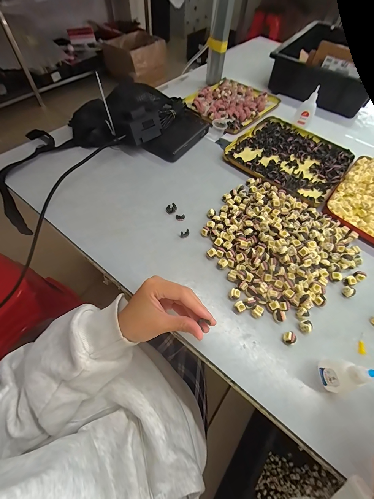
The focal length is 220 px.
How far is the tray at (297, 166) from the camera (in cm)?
50.8
